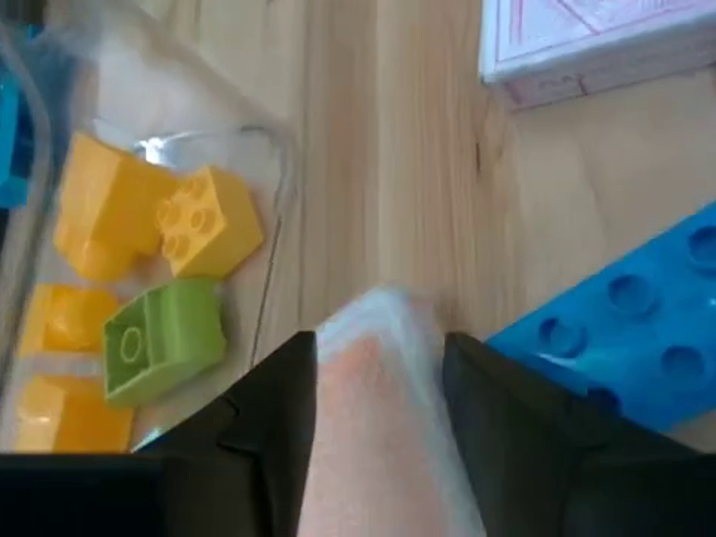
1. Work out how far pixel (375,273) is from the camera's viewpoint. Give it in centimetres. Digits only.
15.1
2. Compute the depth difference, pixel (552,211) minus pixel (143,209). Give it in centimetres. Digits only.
-8.9
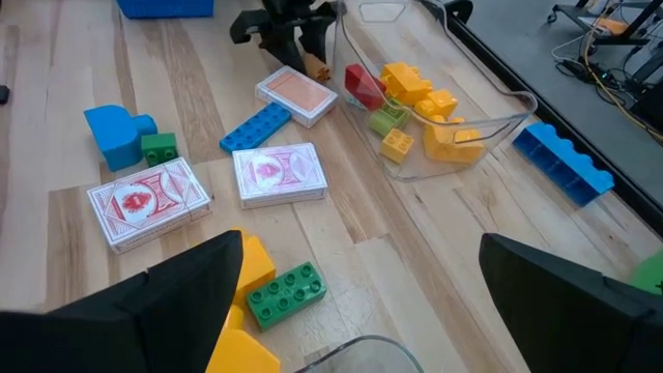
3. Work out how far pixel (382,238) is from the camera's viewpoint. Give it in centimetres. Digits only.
36.2
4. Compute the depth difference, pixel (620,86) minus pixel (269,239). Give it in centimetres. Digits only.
224.0
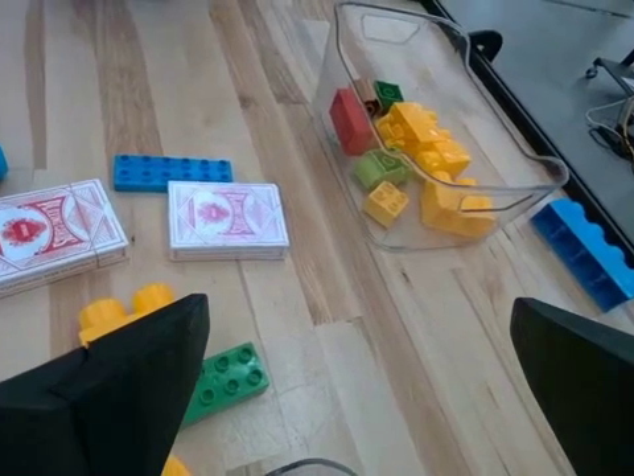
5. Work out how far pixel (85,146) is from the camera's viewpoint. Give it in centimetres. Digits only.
36.9
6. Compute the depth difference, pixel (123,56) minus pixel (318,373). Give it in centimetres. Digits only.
13.2
